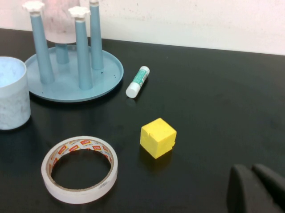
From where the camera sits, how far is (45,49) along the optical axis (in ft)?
1.605

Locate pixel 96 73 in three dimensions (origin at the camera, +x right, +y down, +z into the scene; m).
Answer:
(-0.091, -0.077, 0.574)

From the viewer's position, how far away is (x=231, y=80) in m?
0.605

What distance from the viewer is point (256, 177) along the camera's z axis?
99mm

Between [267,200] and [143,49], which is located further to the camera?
[143,49]

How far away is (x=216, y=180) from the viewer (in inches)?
15.38

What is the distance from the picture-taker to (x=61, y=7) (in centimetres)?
45.4

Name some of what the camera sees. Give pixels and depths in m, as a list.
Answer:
- yellow block (157, 137): 0.389 m
- glue stick (137, 82): 0.538 m

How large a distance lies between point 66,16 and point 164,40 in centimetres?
33.2

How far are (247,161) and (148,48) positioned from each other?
15.11 inches

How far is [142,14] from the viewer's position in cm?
69.3

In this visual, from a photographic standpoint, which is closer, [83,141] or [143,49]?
[83,141]

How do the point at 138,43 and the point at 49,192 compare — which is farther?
the point at 138,43

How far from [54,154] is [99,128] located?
92 mm

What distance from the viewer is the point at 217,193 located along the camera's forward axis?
375 mm

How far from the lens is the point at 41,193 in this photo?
1.145 feet

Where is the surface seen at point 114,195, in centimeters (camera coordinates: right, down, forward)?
(-3.1, 11.4, 35.7)

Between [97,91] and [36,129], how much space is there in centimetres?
13.9
